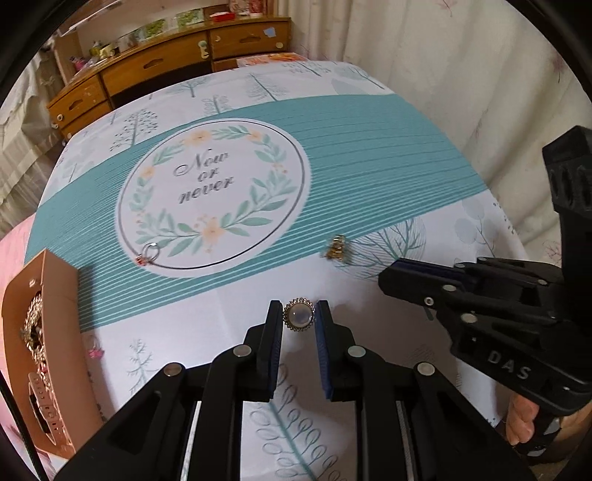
point (290, 369) depth estimate - 0.132 m.
point (407, 236)/point (192, 397) closer to camera - Point (192, 397).
point (354, 217) to point (413, 351) depth separation - 0.046 m.
point (310, 101) camera range - 0.271 m.
point (407, 236) to point (354, 217) dist - 0.050 m.
